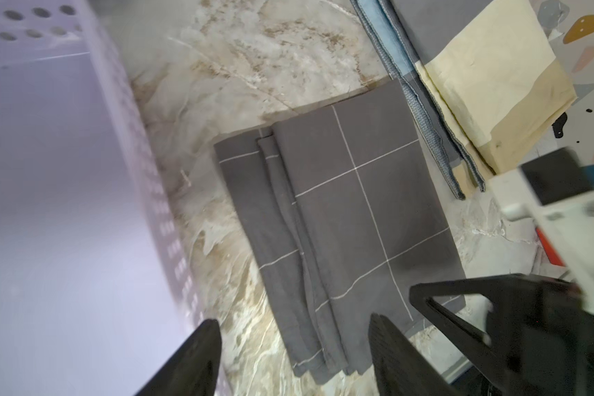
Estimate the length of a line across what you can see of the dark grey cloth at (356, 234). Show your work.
Real size: about 20.8 cm
Endpoints: (259, 267), (440, 206)
Size in the image = sqrt((440 - 259)^2 + (267 - 206)^2) = 191 px
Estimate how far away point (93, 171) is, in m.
0.19
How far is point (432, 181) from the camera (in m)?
0.26
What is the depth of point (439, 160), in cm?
28.1
